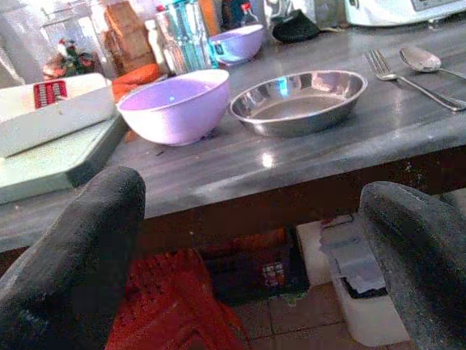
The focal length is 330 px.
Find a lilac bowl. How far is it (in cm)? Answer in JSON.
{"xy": [174, 110], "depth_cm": 35.4}
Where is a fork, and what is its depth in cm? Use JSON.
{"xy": [379, 67], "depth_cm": 47.2}
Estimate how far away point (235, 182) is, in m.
0.308
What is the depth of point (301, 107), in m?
0.402
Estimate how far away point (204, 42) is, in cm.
58.8
